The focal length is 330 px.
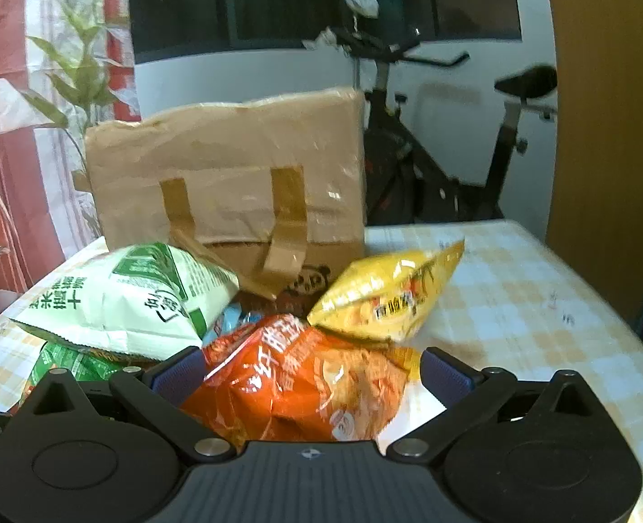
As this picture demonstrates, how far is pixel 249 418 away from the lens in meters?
0.173

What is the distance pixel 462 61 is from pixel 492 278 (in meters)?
1.169

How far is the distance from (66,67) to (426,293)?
0.877 m

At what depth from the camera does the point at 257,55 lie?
127.4 cm

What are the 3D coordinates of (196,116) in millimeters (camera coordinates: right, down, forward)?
(-106, -124, 254)

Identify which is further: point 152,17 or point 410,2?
point 410,2

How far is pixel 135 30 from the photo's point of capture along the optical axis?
3.310ft

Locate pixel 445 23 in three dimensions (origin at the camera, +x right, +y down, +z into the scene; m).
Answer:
(0.604, -1.143, 1.243)

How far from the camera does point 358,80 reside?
1.650 metres

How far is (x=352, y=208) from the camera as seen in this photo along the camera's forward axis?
0.944 feet

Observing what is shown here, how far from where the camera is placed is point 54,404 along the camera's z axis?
2.46 inches

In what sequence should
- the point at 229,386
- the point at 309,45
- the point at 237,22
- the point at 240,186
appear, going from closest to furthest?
the point at 229,386
the point at 240,186
the point at 237,22
the point at 309,45

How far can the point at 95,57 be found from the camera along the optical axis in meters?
0.601

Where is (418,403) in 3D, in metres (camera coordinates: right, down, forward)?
(0.075, 0.108, 0.235)

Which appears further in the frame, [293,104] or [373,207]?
[373,207]

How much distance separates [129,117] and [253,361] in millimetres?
914

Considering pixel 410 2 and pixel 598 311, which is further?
pixel 410 2

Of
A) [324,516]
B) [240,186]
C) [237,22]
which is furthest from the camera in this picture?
[237,22]

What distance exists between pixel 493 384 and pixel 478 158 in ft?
4.755

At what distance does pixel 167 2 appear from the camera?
1.057 m

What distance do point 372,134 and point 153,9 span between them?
1.151 m

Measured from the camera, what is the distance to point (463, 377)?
3.63 inches

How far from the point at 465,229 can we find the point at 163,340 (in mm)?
509
